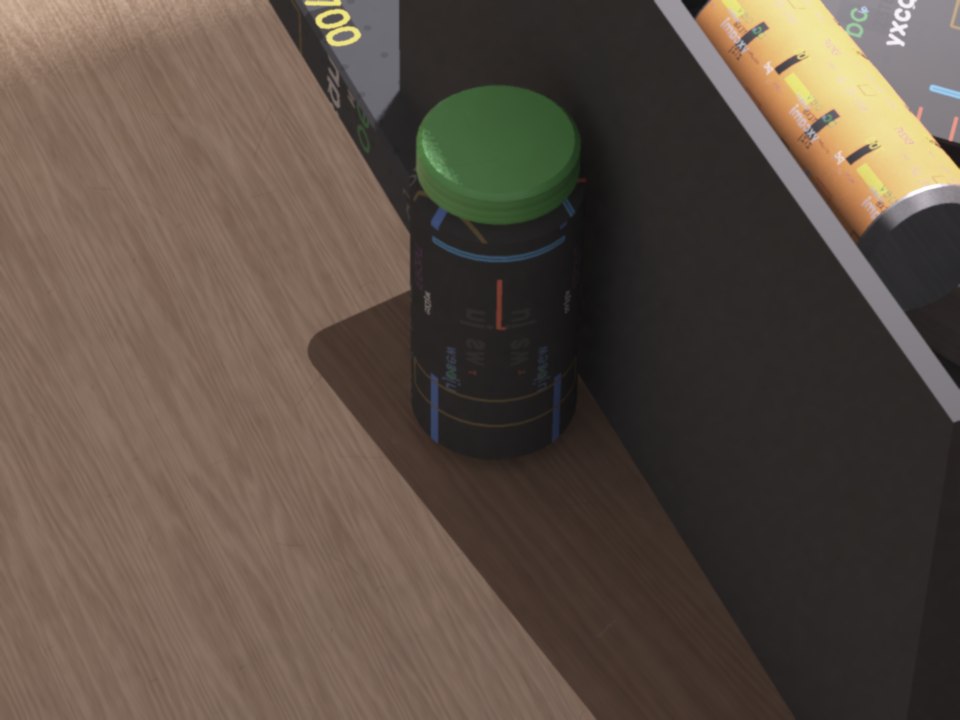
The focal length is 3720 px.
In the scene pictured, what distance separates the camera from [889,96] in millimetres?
1260

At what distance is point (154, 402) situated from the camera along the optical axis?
254.1 centimetres

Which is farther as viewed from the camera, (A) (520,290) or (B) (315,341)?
(B) (315,341)

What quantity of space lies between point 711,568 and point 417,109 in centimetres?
25.5

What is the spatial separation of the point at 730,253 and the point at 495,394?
14.9cm

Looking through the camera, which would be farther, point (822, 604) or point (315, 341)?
point (315, 341)

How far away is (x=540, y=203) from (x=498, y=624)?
1.193 metres

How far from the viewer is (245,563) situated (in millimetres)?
2448

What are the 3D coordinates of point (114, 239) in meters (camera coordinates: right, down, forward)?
(-0.260, -0.086, 2.644)

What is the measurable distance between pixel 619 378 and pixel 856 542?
0.186m

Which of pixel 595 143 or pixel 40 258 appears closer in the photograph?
pixel 595 143

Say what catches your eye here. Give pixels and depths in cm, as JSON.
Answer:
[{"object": "jar", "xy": [496, 271], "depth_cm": 126.0}]

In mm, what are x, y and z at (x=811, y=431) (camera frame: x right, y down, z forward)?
(104, 22, 1168)

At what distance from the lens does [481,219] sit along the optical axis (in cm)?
124.5

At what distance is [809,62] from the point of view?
1.267 metres

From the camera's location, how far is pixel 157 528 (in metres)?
2.467

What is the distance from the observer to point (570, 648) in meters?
1.284

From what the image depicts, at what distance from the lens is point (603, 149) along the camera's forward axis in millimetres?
1268
